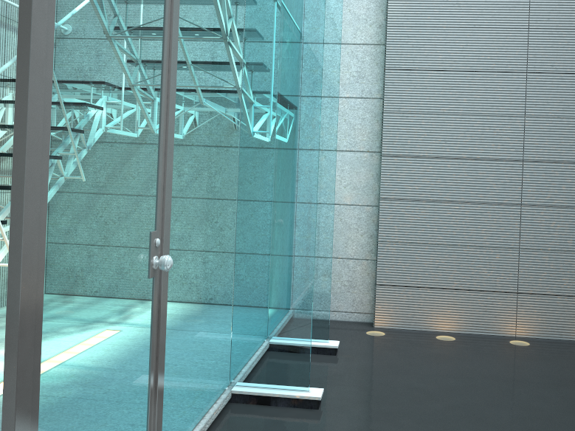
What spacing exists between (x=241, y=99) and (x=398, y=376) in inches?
67.5

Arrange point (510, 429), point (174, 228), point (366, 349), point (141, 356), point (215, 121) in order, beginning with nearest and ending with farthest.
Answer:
1. point (141, 356)
2. point (174, 228)
3. point (215, 121)
4. point (510, 429)
5. point (366, 349)

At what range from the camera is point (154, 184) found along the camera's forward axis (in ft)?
6.66

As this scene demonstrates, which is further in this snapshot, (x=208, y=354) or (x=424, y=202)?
(x=424, y=202)

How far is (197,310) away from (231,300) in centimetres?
55

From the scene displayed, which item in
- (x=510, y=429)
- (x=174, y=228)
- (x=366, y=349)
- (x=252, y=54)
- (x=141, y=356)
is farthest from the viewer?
(x=366, y=349)

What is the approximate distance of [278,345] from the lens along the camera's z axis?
122 inches

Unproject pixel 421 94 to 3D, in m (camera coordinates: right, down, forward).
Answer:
(0.96, -0.87, 4.60)

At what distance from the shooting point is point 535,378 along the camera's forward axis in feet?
11.8

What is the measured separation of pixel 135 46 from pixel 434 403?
2217mm

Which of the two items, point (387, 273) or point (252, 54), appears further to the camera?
point (387, 273)

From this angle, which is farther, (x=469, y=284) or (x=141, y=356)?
(x=469, y=284)

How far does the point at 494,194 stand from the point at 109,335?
11.2 ft

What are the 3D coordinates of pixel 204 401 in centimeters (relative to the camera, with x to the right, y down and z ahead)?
(-34, 75, 272)

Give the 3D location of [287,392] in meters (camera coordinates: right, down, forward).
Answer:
(0.00, 0.81, 3.06)

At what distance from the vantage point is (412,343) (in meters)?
4.31

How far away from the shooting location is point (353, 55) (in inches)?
190

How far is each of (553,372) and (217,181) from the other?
232 cm

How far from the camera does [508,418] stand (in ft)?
9.77

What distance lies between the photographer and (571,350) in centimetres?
426

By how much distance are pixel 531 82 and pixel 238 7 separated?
248 centimetres

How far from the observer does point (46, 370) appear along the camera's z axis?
4.78 feet

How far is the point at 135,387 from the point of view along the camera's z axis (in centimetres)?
198
